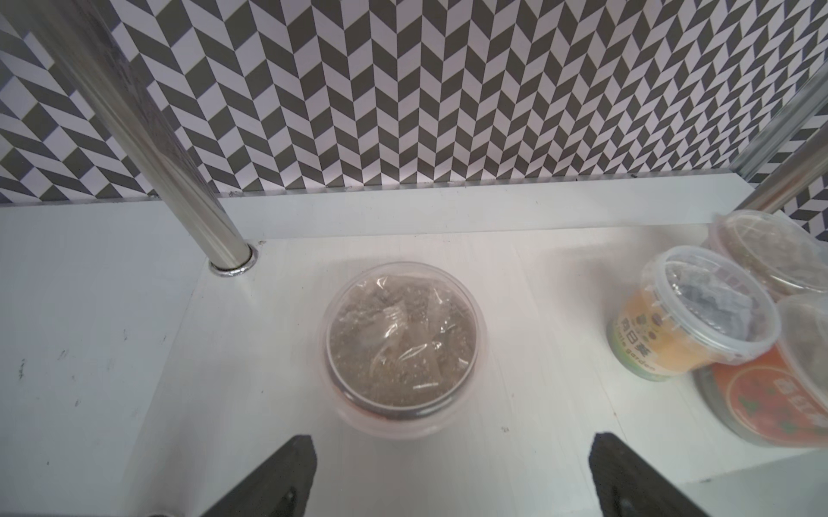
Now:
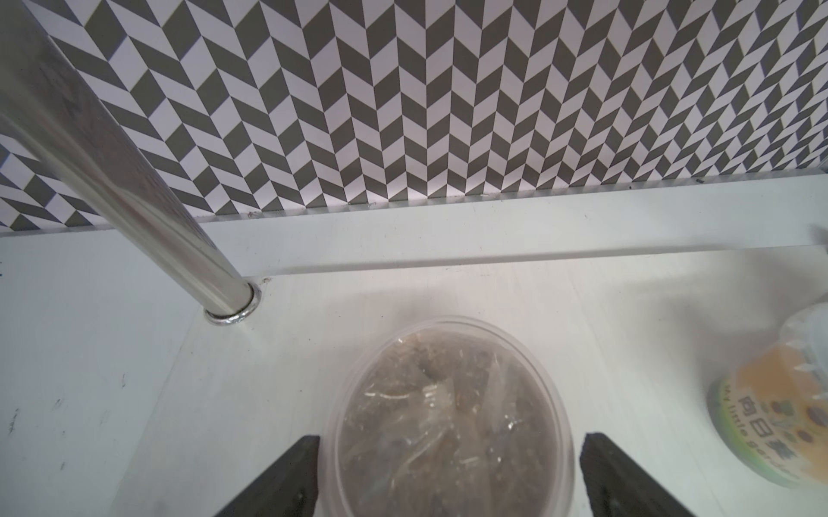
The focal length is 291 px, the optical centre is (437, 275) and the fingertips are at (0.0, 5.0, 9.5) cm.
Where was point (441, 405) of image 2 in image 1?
[399, 317]
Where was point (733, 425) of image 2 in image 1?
[619, 340]
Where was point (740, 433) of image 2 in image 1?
[622, 345]
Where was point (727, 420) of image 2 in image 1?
[616, 339]
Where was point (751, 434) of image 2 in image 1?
[627, 343]
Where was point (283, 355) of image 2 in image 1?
[280, 298]
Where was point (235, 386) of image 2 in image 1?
[242, 321]
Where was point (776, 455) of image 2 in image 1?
[641, 354]
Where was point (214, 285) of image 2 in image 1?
[222, 242]
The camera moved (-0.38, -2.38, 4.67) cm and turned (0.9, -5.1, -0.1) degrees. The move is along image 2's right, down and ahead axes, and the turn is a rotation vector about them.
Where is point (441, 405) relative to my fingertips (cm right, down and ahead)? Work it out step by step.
Same point in image 1: (399, 317)
Lens distortion: small
Without the rotation = (399, 317) rotated by (-0.9, 5.1, 0.1) degrees = (425, 321)
Shift in y = 321 - 405 = -84 px
Pixels from centre = 321 - 275 = 46 px
Depth = (focal length × move down - pixels from centre × move ahead) / shift = (291 × (-2.38) - 46 × 4.67) / (-84) = (-692.58 - 214.82) / (-84) = -907.4 / (-84) = 10.8 cm
Right of the camera ≈ 0.1 cm
Down from the camera ≈ 4.5 cm
From the fingertips = (right, down, depth) - fingertips = (0.1, 4.5, 10.8) - (0.0, 5.0, 9.5) = (0.1, -0.5, 1.3) cm
Would the fingertips close on that exact spot? maybe
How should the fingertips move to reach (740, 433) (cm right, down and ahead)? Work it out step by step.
Same point in image 1: (622, 345)
Lens distortion: small
Without the rotation = (622, 345) rotated by (-0.9, 5.1, 0.1) degrees = (661, 355)
Shift in x = 661 - 740 = -79 px
Pixels from centre = 661 - 437 = 224 px
Depth = (focal length × move right - pixels from centre × move ahead) / shift = (291 × (-0.38) - 224 × 4.67) / (-79) = (-110.58 - 1046.08) / (-79) = -1156.66 / (-79) = 14.6 cm
Right of the camera ≈ 15.3 cm
Down from the camera ≈ 7.4 cm
From the fingertips = (right, down, depth) - fingertips = (15.3, 7.4, 14.6) - (0.0, 5.0, 9.5) = (15.3, 2.4, 5.1) cm
Would the fingertips close on that exact spot? no
